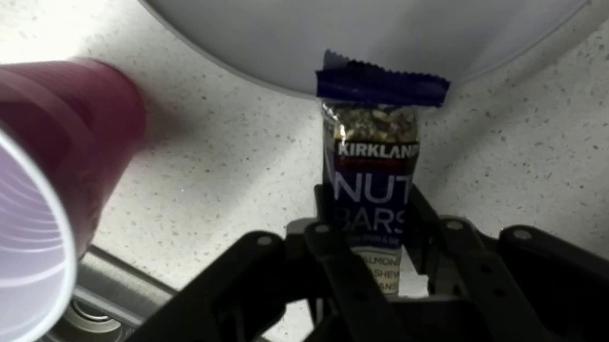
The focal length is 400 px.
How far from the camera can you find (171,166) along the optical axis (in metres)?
0.23

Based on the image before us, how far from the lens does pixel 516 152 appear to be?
23.2 cm

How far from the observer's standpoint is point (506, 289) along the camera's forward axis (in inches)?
3.50

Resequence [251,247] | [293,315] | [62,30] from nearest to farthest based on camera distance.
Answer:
[251,247] → [62,30] → [293,315]

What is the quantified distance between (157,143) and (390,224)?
0.14 meters

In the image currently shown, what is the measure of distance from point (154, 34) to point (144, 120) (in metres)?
0.04

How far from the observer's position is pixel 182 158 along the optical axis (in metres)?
0.22

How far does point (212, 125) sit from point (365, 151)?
109mm

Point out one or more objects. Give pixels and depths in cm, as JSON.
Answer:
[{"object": "nut bar", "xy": [371, 178], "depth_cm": 14.0}, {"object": "pink cup", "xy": [95, 106], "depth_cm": 15.4}, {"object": "grey plate", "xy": [268, 26], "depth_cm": 19.0}]

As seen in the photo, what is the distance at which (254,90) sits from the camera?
0.21 metres

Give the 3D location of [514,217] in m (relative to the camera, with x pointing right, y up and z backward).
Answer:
(0.131, -0.029, -0.251)

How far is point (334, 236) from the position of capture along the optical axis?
122 mm

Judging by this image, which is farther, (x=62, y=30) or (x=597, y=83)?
(x=597, y=83)

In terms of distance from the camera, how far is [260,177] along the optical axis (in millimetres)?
230

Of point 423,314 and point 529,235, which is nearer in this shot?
point 423,314

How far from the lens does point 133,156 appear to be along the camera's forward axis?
0.20m

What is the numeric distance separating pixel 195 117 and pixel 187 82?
1.9cm

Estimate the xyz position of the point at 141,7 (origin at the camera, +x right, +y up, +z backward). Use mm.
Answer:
(-79, 80, -189)
